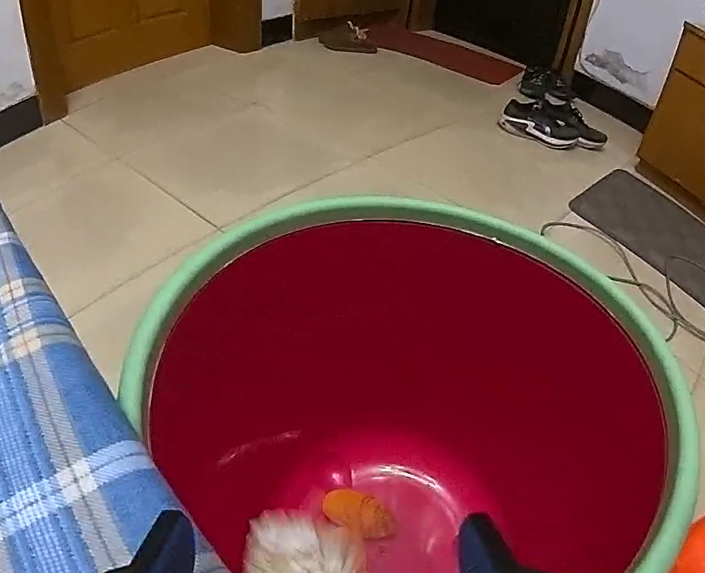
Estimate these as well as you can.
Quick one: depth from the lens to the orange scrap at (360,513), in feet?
1.2 feet.

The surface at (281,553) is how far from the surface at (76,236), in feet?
3.4 feet.

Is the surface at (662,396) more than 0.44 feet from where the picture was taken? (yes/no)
Yes.

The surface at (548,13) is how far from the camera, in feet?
6.9 feet.

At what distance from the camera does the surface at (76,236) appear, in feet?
3.6 feet.

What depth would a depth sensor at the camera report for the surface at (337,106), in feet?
5.4 feet.

